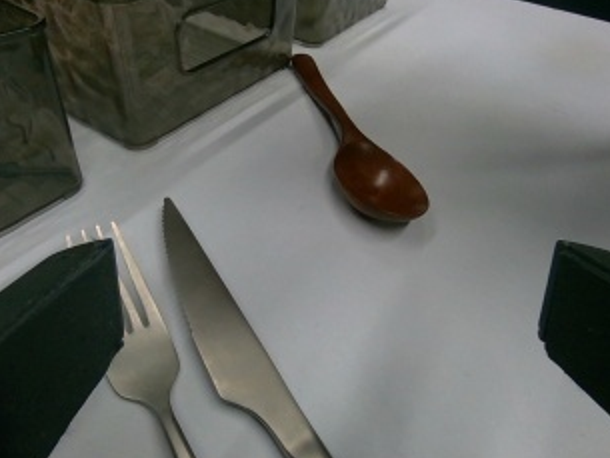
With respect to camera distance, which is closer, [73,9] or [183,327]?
[183,327]

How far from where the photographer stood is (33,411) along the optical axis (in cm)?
6.3

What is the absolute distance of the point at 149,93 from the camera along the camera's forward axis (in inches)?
8.42

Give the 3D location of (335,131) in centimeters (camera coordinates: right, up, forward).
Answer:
(1.8, 6.0, 26.5)

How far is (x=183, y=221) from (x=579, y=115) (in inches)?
11.45

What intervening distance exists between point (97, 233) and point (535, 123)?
28.4 centimetres

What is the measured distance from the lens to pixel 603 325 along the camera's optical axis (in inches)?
2.87

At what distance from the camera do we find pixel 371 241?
20.5 cm

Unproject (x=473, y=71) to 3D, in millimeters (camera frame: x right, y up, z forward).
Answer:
(133, 126, 347)

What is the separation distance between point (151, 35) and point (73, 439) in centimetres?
16.8

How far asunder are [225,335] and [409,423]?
7.0cm

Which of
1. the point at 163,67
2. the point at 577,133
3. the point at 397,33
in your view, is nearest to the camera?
the point at 163,67

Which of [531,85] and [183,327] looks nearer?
[183,327]

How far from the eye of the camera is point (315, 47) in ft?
1.135

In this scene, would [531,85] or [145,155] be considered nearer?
[145,155]

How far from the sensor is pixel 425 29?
39.8 cm

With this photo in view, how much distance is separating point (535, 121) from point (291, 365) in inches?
9.91

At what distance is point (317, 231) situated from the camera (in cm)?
20.5

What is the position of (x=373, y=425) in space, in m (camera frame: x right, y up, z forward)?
(0.022, -0.065, 0.145)

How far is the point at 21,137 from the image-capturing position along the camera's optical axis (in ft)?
0.547

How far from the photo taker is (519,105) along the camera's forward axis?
1.039ft

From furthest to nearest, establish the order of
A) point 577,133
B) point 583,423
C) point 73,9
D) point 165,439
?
point 577,133, point 73,9, point 583,423, point 165,439

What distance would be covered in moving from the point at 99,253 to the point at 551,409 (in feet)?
0.524
